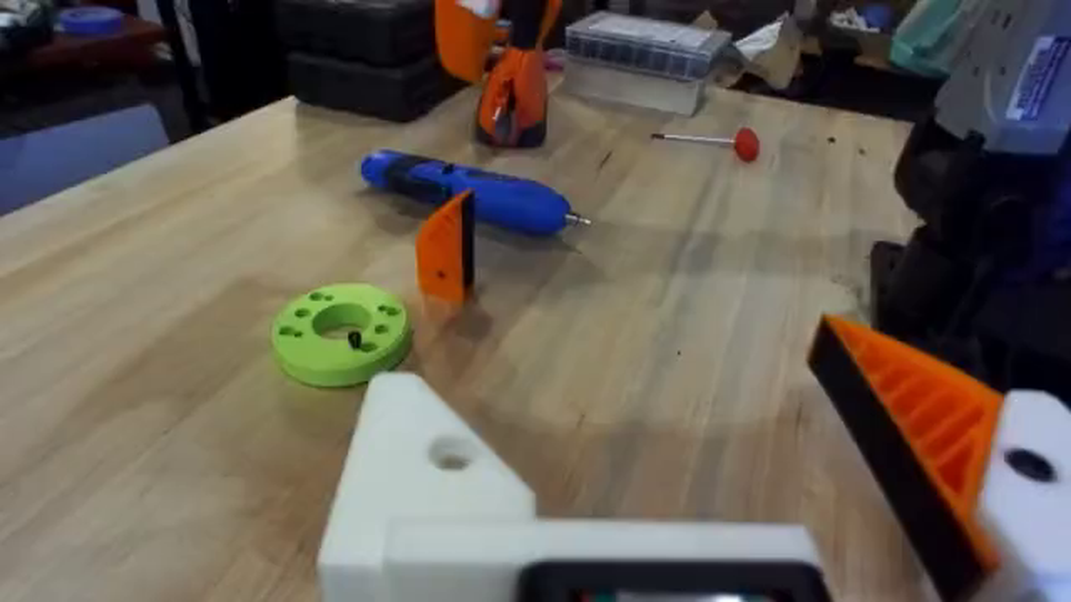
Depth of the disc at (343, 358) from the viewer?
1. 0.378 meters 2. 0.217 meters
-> 1
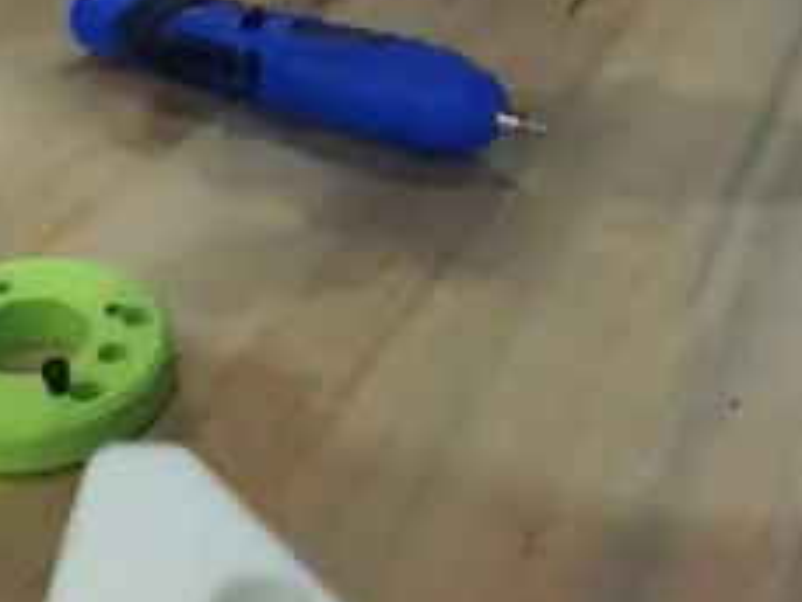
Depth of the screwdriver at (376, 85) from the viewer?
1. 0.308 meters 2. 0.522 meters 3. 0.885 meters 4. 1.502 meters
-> 2
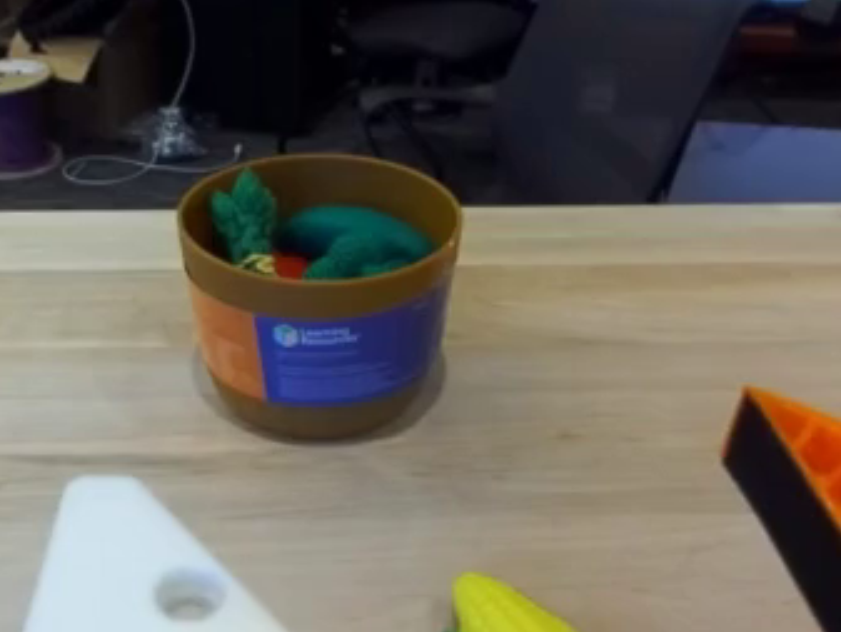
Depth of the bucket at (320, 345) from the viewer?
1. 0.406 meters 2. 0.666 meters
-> 1
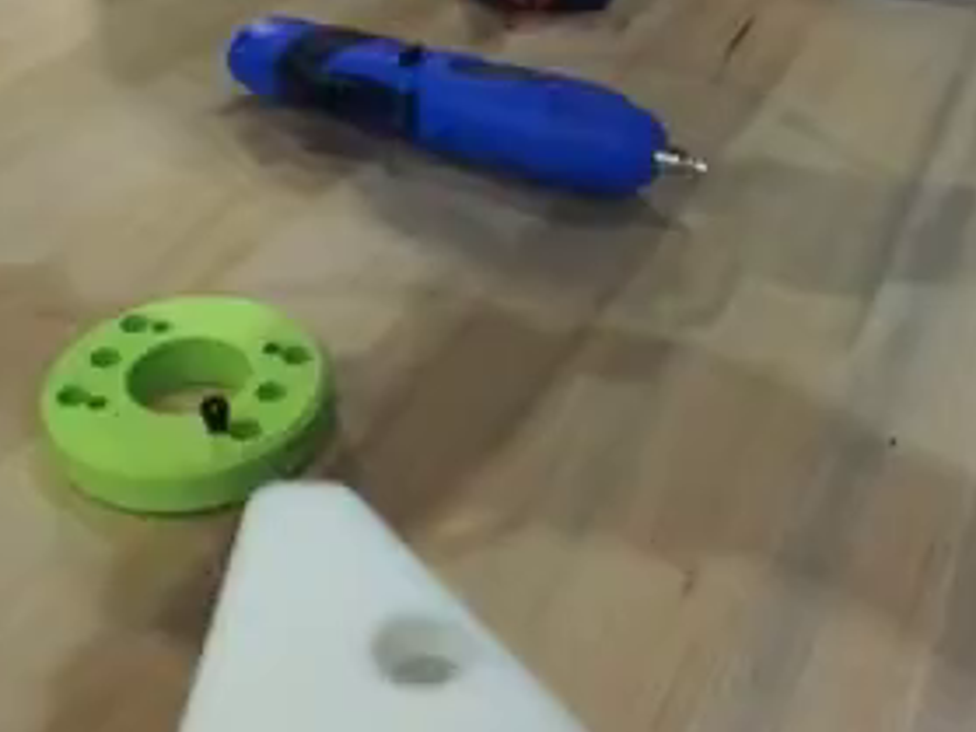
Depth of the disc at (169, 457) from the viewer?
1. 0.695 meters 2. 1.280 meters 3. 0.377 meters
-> 3
